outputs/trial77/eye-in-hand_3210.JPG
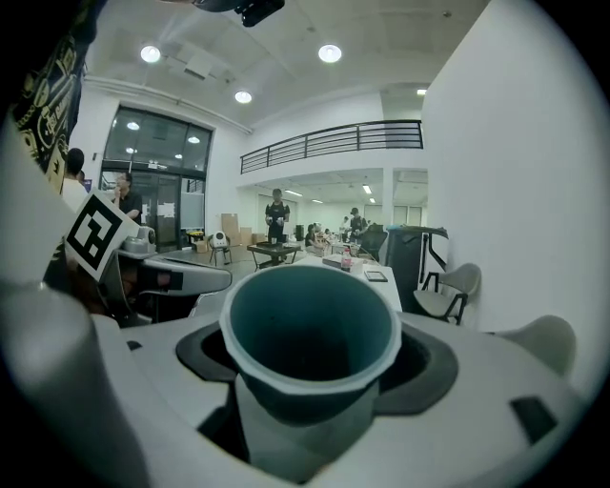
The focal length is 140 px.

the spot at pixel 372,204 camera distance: 641 cm
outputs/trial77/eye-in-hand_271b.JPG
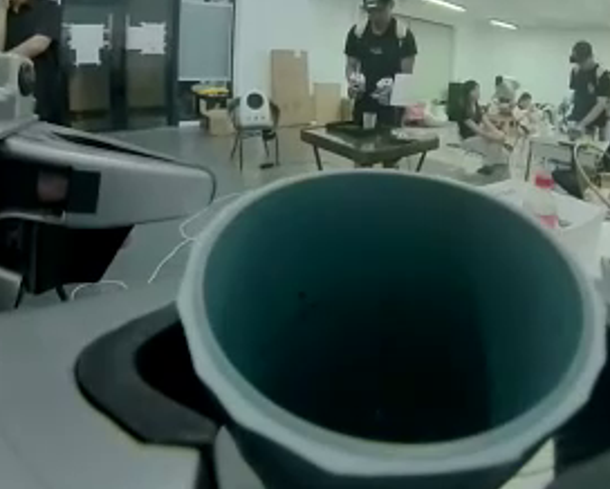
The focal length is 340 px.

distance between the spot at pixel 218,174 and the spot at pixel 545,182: 319 cm
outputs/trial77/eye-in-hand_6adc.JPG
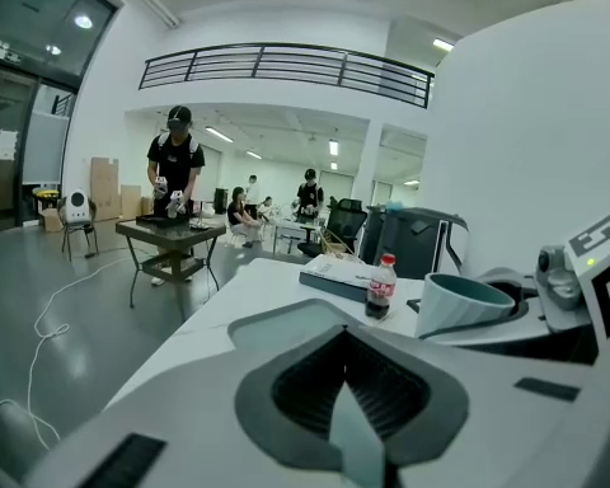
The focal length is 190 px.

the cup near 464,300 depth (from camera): 10 cm
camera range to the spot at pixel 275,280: 58 cm
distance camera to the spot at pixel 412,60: 245 cm
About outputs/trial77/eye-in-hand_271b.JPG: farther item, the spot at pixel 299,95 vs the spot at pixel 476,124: the spot at pixel 299,95
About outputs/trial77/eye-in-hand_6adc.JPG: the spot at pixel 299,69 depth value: 257 cm
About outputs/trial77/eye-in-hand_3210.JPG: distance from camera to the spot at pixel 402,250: 144 cm
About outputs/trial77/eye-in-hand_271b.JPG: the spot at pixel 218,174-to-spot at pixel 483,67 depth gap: 201 cm
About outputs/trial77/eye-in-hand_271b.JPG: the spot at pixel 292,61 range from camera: 519 cm
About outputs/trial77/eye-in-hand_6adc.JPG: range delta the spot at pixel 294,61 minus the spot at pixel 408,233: 131 cm
